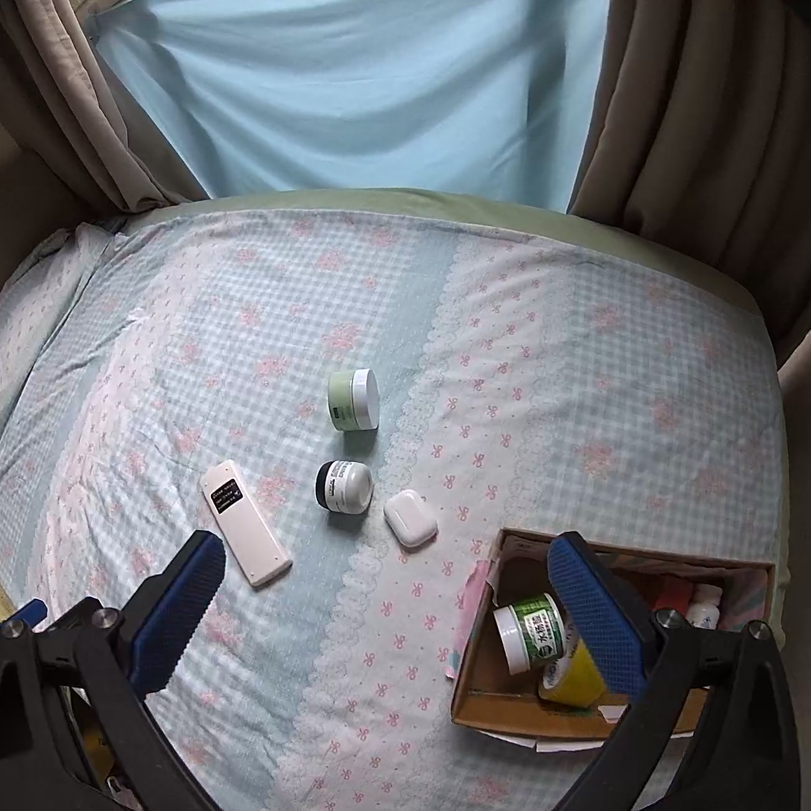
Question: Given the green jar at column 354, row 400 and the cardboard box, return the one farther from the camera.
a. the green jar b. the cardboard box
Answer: a.

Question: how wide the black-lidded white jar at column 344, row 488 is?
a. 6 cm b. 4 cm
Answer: a.

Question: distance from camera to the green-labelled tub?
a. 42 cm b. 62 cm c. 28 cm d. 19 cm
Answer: c.

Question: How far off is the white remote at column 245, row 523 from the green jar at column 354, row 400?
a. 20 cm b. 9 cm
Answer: a.

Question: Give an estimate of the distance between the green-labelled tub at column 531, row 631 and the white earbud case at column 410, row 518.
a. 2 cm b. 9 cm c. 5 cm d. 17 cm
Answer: d.

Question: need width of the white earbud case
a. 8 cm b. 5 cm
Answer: b.

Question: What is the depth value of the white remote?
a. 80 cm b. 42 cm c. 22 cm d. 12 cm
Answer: b.

